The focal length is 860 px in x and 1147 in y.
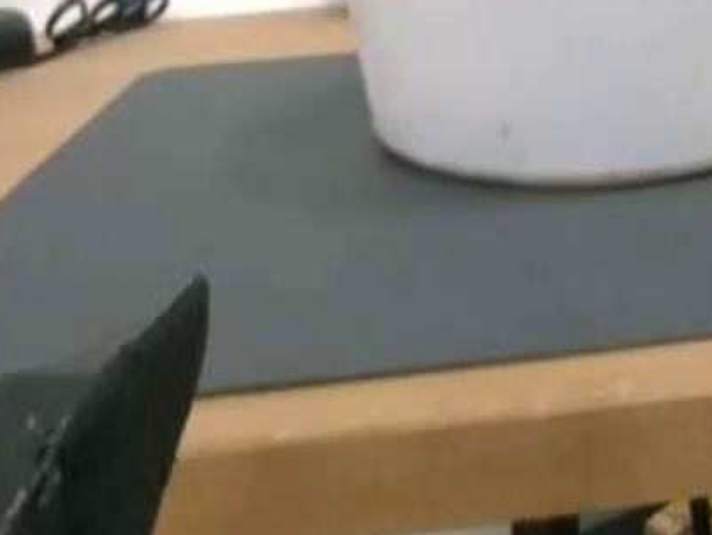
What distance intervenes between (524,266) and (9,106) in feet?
1.312

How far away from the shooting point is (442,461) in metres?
0.220

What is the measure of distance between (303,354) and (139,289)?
0.075 m

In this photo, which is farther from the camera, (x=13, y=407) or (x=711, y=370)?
(x=711, y=370)

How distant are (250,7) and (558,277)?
0.618 meters

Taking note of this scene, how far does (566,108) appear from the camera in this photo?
0.307m

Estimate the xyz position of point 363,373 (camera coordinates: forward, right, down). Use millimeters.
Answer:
(233, 3, 22)

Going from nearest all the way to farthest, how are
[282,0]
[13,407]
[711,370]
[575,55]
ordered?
[13,407] → [711,370] → [575,55] → [282,0]

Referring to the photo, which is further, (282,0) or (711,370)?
(282,0)

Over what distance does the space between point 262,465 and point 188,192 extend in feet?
0.552

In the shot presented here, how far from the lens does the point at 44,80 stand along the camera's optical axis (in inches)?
24.35

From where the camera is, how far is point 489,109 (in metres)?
0.320

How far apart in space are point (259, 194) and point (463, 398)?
0.523ft

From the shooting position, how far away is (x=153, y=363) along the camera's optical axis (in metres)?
0.114

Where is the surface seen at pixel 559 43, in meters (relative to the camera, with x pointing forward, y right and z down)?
(0.298, 0.073, -0.059)

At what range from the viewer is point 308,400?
0.230m

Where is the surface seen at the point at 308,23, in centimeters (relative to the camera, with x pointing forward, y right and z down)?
(74.0, -3.7, -15.3)

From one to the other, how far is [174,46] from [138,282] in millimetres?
417

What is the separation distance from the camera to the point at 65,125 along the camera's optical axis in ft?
1.643

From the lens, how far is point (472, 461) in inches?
8.64

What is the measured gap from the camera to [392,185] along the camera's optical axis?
1.146ft

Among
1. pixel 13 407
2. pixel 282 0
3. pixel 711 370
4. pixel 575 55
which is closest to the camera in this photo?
pixel 13 407
